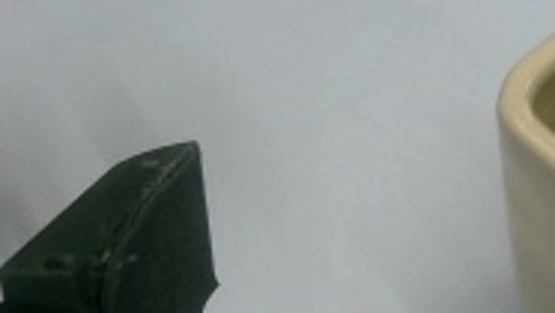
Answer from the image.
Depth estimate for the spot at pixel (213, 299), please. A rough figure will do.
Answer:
Close to 26 cm.
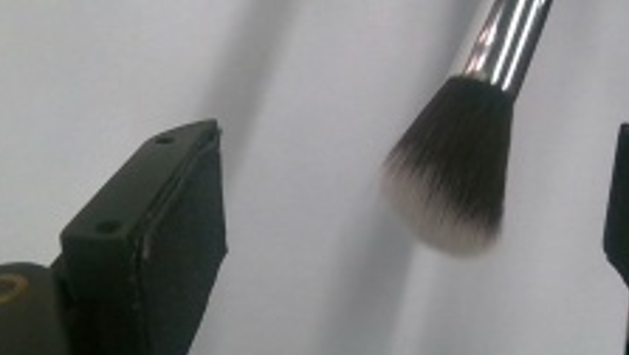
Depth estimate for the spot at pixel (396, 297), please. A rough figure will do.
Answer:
Close to 19 cm.
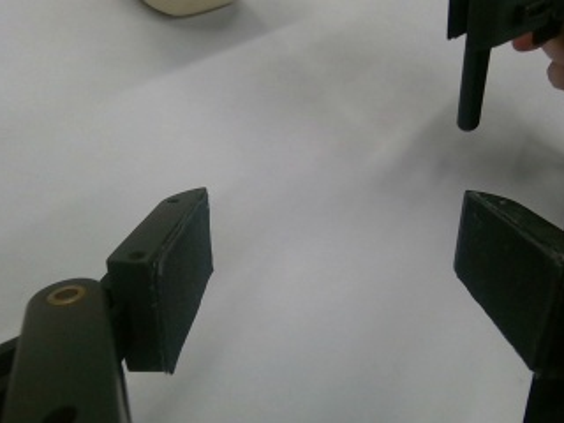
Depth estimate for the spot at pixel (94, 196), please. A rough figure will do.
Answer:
Close to 17 cm.
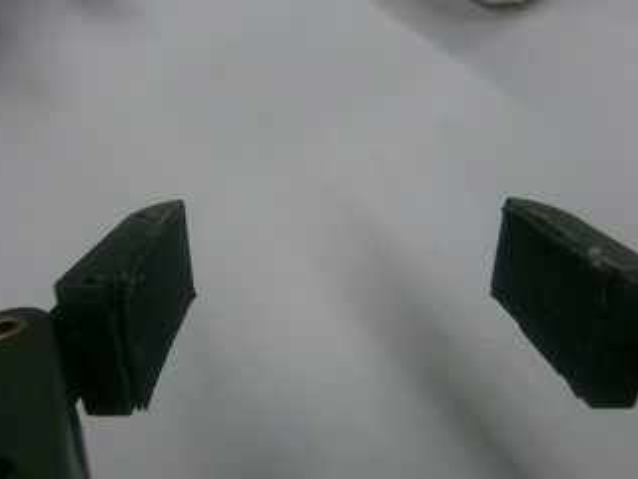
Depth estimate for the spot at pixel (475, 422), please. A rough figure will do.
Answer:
Close to 13 cm.
